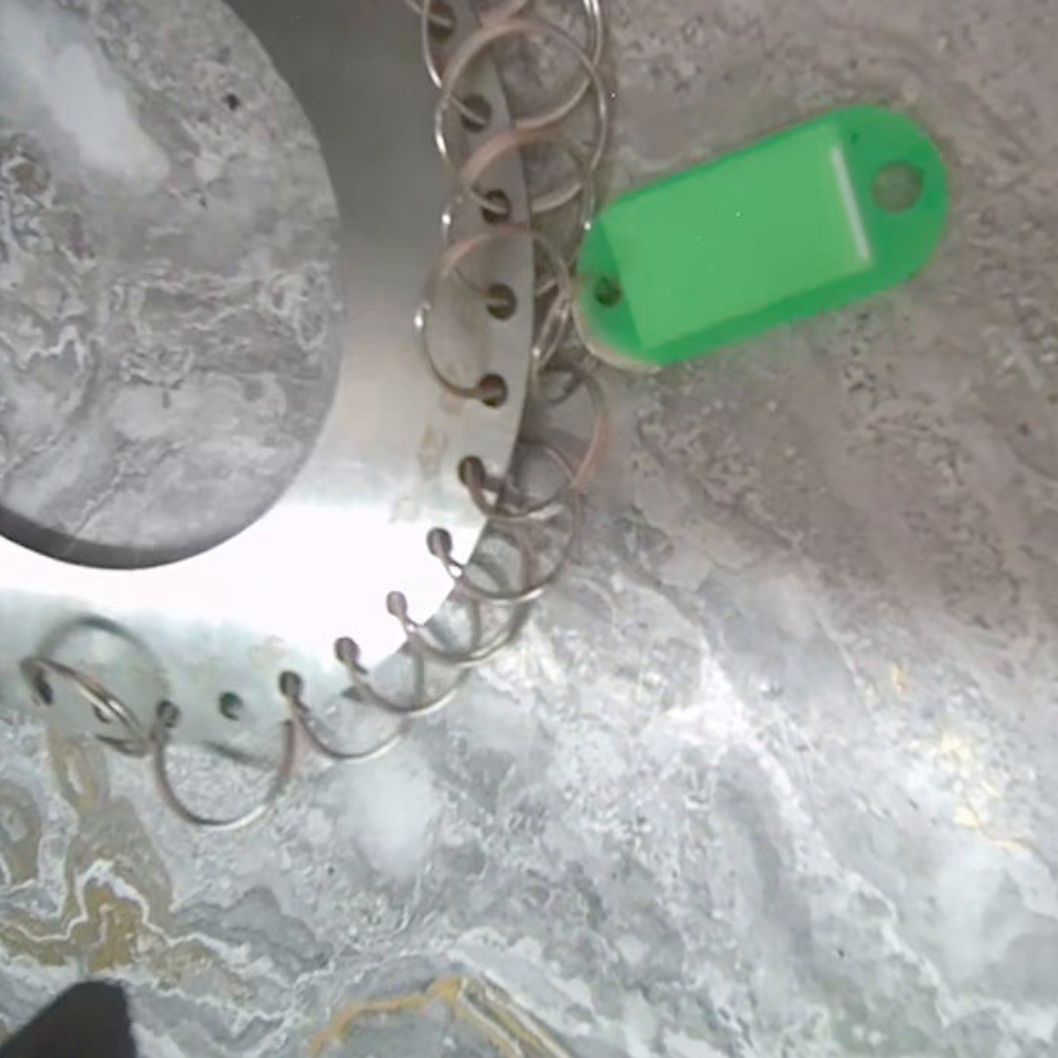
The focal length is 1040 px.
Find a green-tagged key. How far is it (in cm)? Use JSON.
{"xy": [799, 223], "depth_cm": 13.2}
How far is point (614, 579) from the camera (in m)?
0.151
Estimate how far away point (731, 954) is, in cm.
16.1
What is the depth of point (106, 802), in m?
0.175
